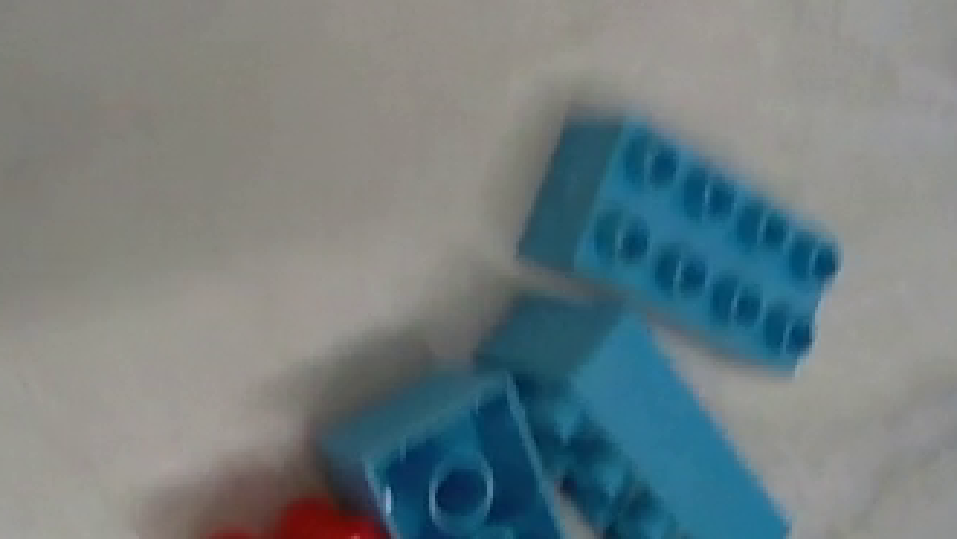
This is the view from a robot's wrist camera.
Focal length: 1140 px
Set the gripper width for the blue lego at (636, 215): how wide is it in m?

0.030 meters

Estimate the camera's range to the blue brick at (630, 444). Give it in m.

0.204 meters

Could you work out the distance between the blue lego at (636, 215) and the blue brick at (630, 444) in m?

0.042 meters

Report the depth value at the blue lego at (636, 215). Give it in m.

0.212 meters

